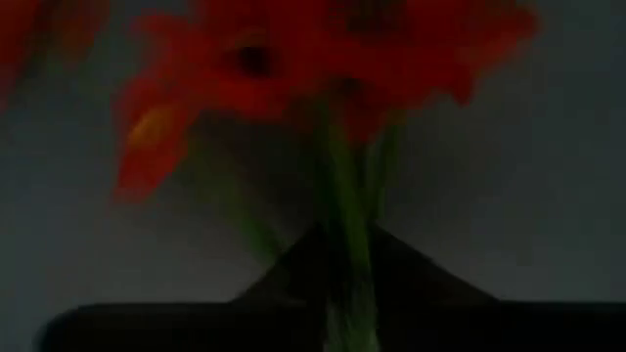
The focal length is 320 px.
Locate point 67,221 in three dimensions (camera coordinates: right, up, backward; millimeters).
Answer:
(-101, -17, -128)

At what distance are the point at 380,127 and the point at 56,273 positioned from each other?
0.15 meters

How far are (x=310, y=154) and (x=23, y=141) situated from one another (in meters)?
0.11

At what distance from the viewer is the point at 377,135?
9.6 centimetres

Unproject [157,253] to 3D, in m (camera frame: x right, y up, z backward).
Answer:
(-0.066, -0.031, -0.132)

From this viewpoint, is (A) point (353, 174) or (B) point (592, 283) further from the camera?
(B) point (592, 283)

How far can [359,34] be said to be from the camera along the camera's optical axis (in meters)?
0.08

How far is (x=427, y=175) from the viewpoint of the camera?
0.12 meters

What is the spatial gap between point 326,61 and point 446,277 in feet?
0.19

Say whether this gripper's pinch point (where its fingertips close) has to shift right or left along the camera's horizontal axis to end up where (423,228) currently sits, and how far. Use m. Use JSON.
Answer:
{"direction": "right", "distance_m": 0.032}

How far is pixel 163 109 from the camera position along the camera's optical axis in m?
0.09

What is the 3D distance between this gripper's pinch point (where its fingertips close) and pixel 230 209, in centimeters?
4.2

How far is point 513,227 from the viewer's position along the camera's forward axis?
0.407 feet

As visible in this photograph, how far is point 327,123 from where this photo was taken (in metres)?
0.09

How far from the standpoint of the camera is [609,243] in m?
0.12

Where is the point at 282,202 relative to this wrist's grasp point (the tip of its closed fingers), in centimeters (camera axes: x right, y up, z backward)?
(-2.2, 1.1, -0.5)

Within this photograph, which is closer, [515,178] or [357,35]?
[357,35]

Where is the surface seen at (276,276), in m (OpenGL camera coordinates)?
(-0.008, -0.020, -0.065)

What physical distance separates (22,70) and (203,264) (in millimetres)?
93

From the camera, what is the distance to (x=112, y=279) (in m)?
0.14

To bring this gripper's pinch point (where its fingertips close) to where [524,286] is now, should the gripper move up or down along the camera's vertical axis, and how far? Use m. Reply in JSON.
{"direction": "down", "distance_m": 0.026}

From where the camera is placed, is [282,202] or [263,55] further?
[282,202]

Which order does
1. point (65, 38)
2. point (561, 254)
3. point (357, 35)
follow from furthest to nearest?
point (561, 254)
point (65, 38)
point (357, 35)

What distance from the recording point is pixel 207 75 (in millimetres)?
85

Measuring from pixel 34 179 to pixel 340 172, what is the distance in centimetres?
12.0

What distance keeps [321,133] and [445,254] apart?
79 millimetres

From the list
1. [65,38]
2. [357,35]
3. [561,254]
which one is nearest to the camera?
[357,35]
